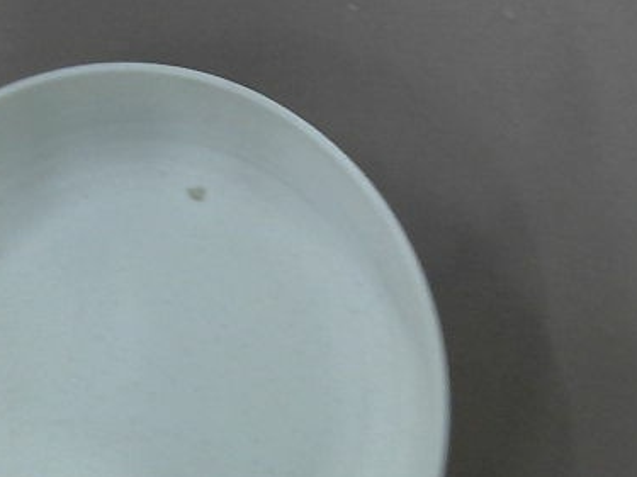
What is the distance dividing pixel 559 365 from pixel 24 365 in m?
0.171

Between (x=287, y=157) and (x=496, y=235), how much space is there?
0.069 m

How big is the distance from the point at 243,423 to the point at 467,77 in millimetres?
131

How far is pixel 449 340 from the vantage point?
24.1 centimetres

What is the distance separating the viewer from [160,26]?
277mm

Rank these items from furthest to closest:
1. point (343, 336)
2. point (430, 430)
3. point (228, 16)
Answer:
point (228, 16) > point (343, 336) > point (430, 430)

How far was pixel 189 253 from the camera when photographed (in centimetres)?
25.6

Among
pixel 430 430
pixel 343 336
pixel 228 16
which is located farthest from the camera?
pixel 228 16

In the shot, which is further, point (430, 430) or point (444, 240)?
point (444, 240)

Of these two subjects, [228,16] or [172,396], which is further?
[228,16]

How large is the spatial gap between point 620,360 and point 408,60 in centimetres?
11.7

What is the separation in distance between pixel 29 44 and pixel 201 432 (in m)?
0.149

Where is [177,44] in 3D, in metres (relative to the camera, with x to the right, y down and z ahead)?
(-0.048, -0.067, 0.275)

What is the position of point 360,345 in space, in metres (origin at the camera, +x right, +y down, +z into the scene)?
(0.013, 0.032, 0.235)

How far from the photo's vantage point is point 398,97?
0.840ft

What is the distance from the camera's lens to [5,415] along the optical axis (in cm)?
26.3

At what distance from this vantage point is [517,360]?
236mm

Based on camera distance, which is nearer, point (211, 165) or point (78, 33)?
point (211, 165)

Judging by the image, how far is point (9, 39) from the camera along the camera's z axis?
0.288 m

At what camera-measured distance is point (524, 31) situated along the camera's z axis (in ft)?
0.823

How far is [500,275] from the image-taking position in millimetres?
240

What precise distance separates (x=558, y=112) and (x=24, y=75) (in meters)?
0.184

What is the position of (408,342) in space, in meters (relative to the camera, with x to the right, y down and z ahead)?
(0.026, 0.030, 0.226)
